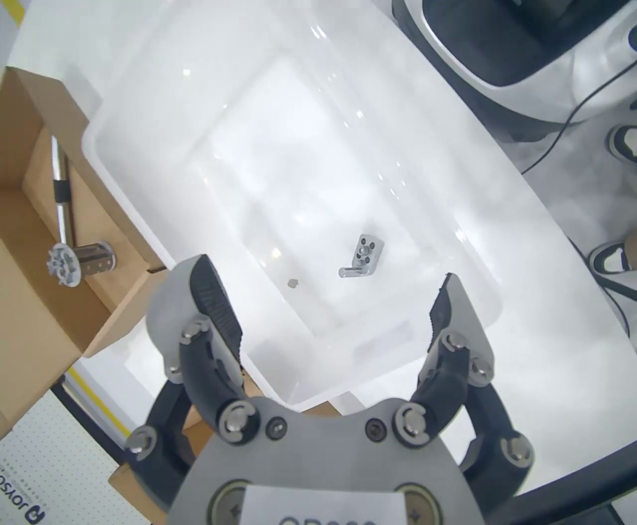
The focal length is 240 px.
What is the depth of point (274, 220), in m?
0.257
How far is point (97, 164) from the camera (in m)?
0.216
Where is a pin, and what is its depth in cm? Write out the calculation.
Location: (364, 255)
Edges: (352, 277), (377, 237)
Size in the image = sqrt((377 - 352)**2 + (277 - 237)**2) = 47 px
Real size ~ 4.6 cm
Depth = focal length * real size / size in the image = 240 * 4.6 / 47 = 23.5 cm
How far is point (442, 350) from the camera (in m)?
0.081
